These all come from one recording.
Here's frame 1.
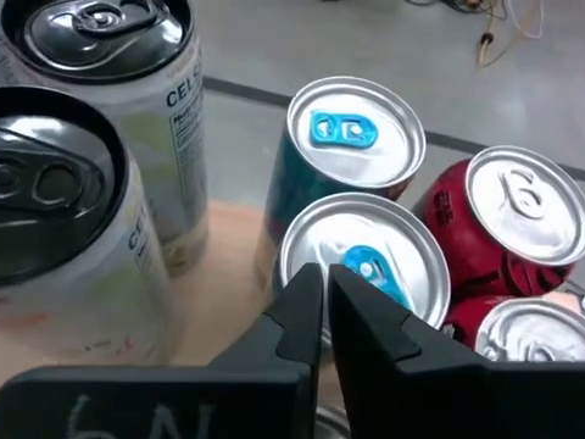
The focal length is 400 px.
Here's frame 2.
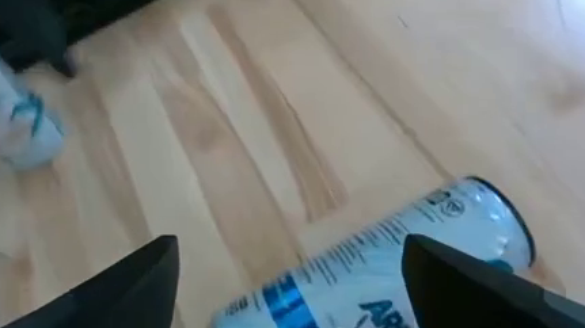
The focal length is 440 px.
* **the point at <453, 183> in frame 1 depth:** 6.3 inches
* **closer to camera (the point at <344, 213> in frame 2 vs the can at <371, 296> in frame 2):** the can at <371, 296> in frame 2
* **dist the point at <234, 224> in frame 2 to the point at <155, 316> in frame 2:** 8.2 inches
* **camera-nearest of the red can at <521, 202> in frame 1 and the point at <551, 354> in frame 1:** the point at <551, 354> in frame 1
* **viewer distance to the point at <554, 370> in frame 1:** 1.3 inches
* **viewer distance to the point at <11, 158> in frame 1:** 3.6 inches
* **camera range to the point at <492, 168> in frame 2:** 11.0 inches
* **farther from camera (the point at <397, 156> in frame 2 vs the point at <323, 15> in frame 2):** the point at <323, 15> in frame 2
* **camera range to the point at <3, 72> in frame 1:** 5.4 inches
